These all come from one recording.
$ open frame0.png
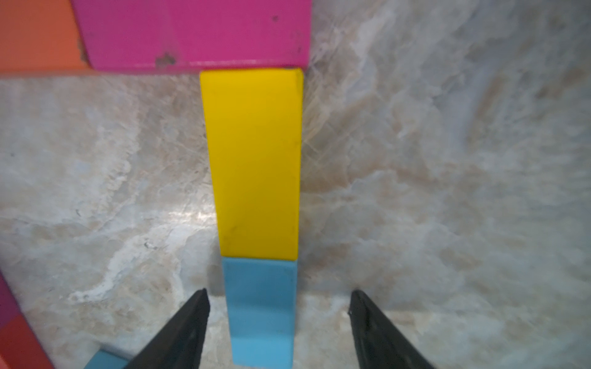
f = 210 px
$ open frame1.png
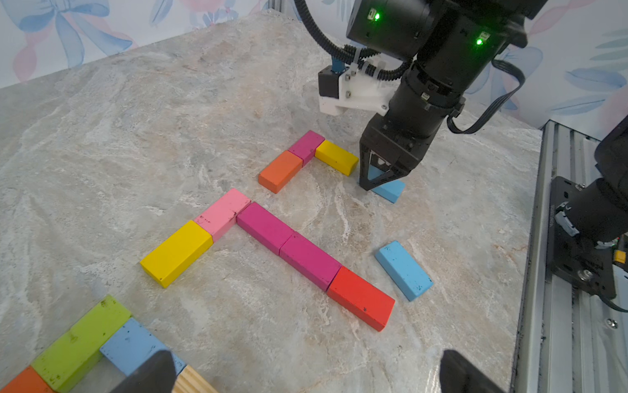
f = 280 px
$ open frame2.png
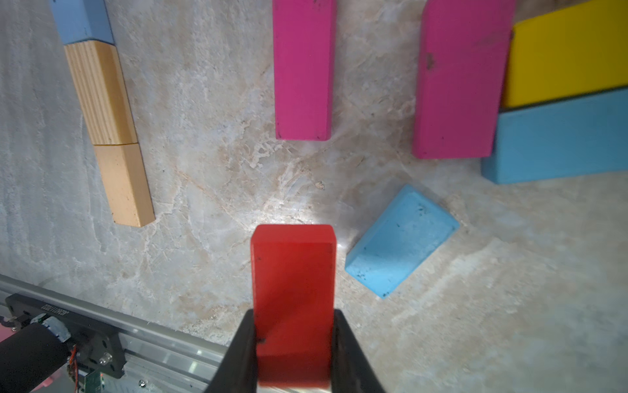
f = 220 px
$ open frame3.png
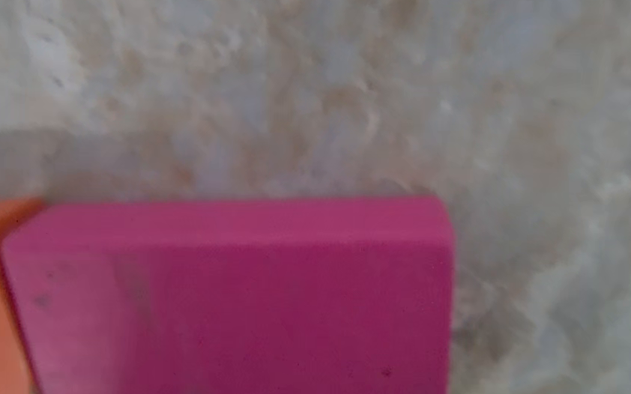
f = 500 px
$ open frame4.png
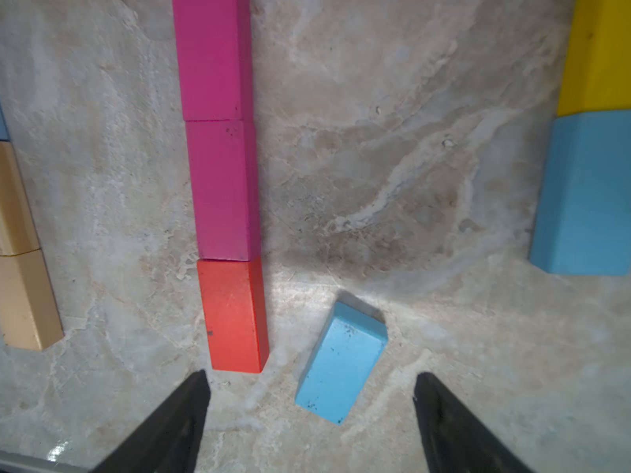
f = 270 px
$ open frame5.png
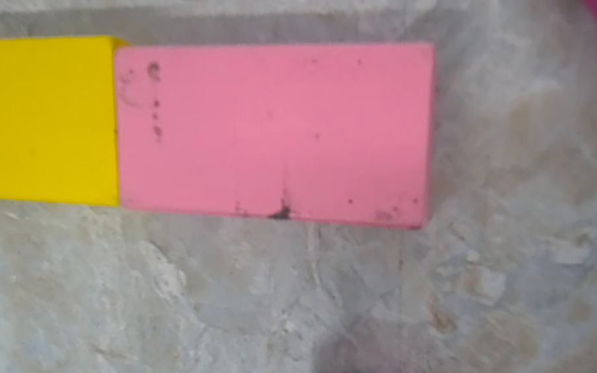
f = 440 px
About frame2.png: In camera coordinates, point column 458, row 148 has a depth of 99 millimetres.
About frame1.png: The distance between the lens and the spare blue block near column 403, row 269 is 294 millimetres.
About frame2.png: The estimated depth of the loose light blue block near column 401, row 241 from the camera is 118 millimetres.
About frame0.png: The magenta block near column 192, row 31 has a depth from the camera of 55 millimetres.
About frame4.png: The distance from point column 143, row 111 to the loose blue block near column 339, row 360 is 155 millimetres.
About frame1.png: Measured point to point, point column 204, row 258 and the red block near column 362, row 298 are 161 millimetres apart.
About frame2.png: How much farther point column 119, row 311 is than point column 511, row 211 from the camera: 128 millimetres.
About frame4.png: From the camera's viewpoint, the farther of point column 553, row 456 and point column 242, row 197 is point column 553, row 456.
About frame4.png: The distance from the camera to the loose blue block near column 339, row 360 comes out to 136 millimetres.
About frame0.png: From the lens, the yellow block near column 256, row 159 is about 66 millimetres away.
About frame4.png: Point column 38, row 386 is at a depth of 198 millimetres.
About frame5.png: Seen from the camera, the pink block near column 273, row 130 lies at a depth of 86 millimetres.
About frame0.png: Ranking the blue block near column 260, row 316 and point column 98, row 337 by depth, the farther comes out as point column 98, row 337.
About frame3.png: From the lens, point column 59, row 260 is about 74 millimetres away.
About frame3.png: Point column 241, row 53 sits 76 millimetres from the camera.
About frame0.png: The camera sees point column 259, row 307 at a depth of 85 millimetres.
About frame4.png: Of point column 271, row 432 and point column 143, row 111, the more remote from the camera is point column 271, row 432.
